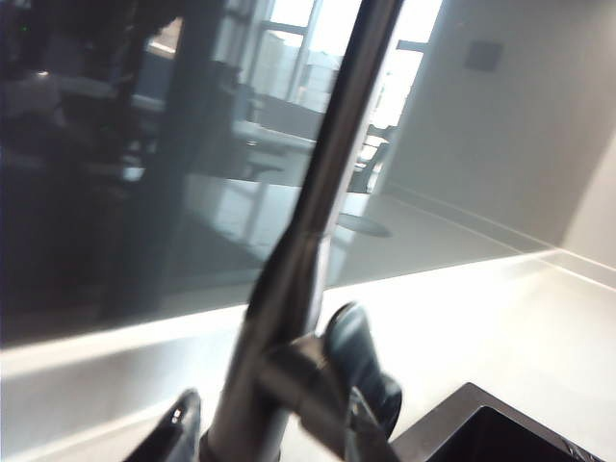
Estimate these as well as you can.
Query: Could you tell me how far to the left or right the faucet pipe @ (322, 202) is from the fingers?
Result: My estimate is 0.011 m to the right.
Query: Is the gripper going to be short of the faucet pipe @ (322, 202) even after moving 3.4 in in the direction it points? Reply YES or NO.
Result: YES
